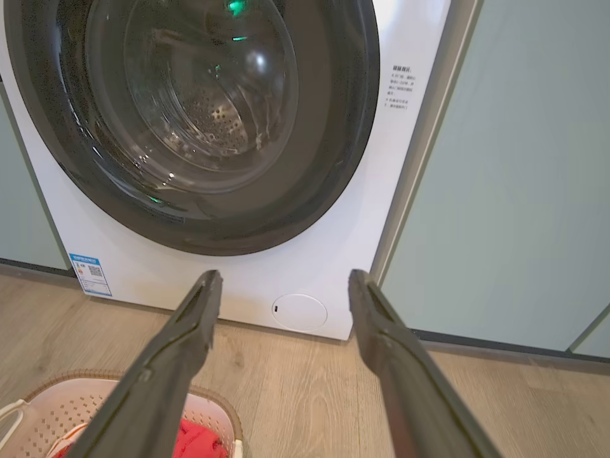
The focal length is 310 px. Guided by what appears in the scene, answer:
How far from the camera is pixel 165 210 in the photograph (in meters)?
0.503

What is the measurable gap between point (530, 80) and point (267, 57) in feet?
1.119

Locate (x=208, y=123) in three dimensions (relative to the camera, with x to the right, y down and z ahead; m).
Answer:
(-0.147, -0.160, 0.463)

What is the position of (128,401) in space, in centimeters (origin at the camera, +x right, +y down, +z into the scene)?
(-3.6, 3.5, 6.1)

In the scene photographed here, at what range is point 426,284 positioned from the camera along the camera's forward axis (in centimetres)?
60.3

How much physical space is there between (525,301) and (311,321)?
41.2 cm

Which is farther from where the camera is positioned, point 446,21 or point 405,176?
point 405,176

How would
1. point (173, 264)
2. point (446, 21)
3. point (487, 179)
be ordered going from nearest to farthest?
1. point (446, 21)
2. point (487, 179)
3. point (173, 264)

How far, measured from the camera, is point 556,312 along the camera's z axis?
62.8 cm

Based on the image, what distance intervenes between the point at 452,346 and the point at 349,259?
0.395m

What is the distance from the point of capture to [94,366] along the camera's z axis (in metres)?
0.574

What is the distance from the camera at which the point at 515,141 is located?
456 millimetres

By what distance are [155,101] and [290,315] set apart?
464 millimetres

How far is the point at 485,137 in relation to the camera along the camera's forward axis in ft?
1.487

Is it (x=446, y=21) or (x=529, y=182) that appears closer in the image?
(x=446, y=21)

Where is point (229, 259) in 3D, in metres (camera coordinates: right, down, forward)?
(-0.142, 0.057, 0.574)

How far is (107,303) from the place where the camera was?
0.705 meters

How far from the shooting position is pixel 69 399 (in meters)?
0.407

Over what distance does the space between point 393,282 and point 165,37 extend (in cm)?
54.4

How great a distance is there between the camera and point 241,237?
19.75 inches

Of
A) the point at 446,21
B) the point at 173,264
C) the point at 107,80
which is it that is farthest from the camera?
the point at 173,264

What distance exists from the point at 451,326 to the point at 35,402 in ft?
2.339

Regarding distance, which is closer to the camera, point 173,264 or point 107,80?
point 107,80
